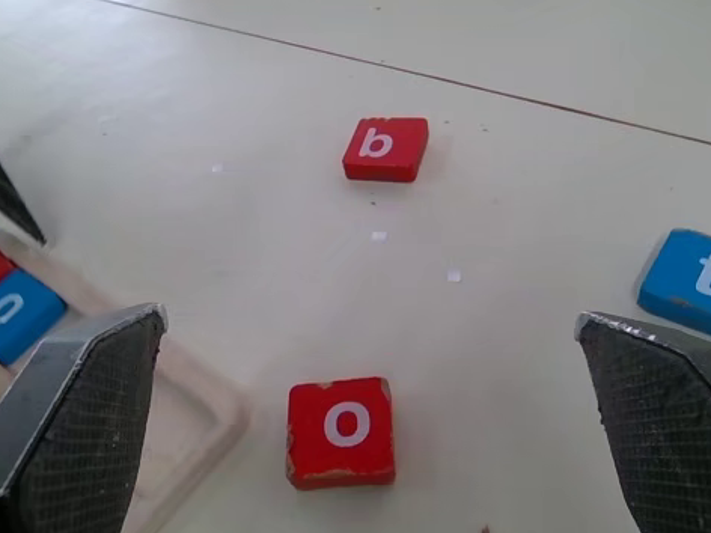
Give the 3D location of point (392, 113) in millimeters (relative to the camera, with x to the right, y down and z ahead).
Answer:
(16, -66, 263)

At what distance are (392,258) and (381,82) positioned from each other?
10.9 cm

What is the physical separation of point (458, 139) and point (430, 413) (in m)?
0.122

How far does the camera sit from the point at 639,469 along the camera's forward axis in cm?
8.4

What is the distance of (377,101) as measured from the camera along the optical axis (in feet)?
0.892

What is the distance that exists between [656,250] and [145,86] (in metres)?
0.268

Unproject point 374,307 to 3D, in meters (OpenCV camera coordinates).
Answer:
(0.006, 0.014, 0.195)

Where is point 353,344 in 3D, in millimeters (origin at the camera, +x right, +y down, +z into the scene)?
(-1, 25, 186)

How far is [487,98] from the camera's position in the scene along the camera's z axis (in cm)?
25.7

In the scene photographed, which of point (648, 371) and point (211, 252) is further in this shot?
point (211, 252)

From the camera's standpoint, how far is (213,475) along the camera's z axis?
0.167 m

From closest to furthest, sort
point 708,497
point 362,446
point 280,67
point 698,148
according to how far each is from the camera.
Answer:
1. point 708,497
2. point 362,446
3. point 698,148
4. point 280,67

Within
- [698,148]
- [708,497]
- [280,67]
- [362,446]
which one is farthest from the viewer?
[280,67]

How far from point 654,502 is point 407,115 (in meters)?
0.206

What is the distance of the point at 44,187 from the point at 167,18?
16.2 centimetres

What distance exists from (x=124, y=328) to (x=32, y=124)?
0.965ft

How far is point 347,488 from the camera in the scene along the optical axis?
0.515 ft

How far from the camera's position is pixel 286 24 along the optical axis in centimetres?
33.9

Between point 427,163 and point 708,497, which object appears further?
point 427,163

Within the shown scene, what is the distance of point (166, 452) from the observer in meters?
0.174

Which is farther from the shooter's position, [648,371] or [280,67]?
[280,67]

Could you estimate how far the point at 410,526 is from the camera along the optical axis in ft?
0.484

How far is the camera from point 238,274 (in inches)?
8.58
